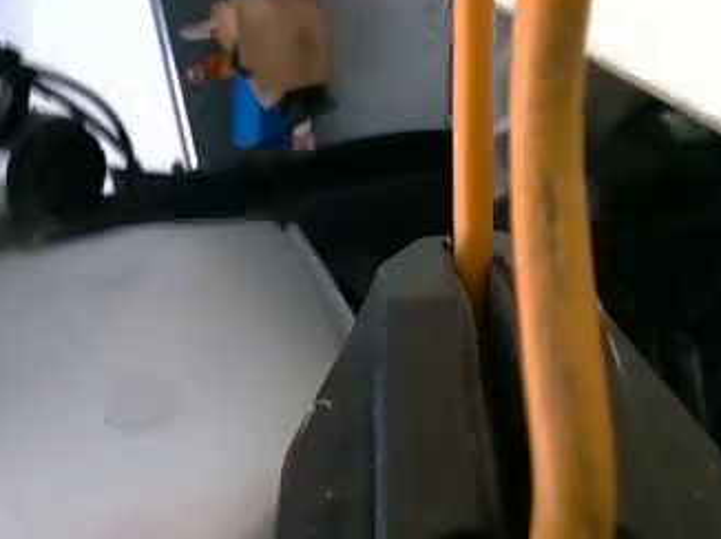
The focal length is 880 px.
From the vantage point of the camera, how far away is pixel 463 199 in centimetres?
7.8

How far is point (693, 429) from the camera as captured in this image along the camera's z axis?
6.6cm

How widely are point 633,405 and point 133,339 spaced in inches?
8.19

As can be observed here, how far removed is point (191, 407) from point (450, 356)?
173 mm

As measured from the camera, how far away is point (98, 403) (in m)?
0.23

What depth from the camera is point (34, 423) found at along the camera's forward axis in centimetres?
22.9

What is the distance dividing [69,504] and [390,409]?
16.7 cm

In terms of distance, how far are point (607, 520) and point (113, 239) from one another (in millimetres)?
267

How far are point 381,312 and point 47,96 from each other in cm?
42.4

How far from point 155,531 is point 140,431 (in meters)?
0.03

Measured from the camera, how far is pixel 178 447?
0.729ft

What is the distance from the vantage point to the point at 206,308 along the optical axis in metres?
0.27

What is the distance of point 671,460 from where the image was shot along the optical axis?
6.3 centimetres

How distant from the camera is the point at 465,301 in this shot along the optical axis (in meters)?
0.08

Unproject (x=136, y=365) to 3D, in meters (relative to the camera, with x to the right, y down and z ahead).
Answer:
(-0.062, 0.026, 0.246)

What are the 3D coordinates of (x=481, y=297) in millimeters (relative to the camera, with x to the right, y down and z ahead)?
(11, 2, 80)

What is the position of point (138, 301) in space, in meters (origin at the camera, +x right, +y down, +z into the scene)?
(-0.068, 0.009, 0.271)

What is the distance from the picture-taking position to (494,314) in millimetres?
78
